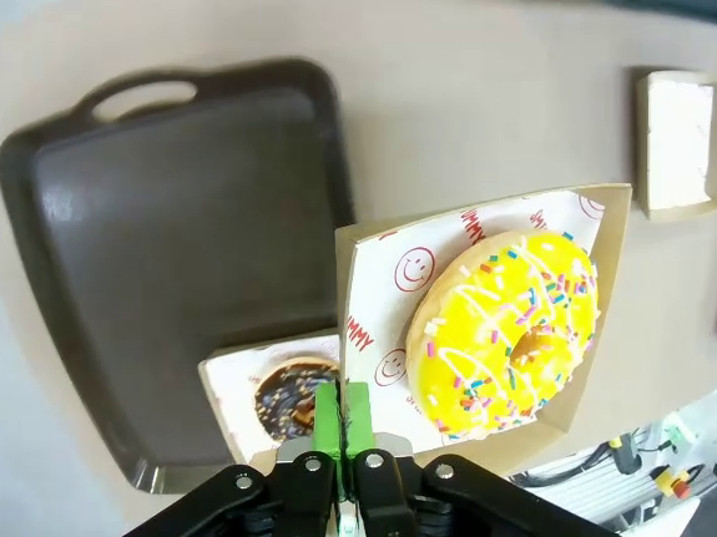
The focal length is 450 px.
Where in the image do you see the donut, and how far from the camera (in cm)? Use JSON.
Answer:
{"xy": [506, 337], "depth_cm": 14.8}

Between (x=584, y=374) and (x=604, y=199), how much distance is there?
0.297 feet

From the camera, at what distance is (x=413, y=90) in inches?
13.13

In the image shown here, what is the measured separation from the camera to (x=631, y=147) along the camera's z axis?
37.5 centimetres

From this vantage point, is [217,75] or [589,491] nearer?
[217,75]

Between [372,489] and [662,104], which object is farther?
[662,104]

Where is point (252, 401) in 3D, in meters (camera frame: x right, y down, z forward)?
(-0.092, 0.117, 0.377)

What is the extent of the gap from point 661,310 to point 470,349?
452 millimetres

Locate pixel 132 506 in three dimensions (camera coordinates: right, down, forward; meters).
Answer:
(-0.275, 0.292, 0.453)

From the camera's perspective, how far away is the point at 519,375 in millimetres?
155

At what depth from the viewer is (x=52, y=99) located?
0.29m

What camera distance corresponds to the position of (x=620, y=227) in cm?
17.3

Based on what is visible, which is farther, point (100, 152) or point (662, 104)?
point (662, 104)

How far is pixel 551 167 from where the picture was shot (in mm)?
372

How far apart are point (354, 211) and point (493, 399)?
0.22 m

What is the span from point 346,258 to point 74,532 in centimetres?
65.8

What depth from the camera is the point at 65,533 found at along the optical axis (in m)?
0.48

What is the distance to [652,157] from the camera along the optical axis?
37.9 centimetres
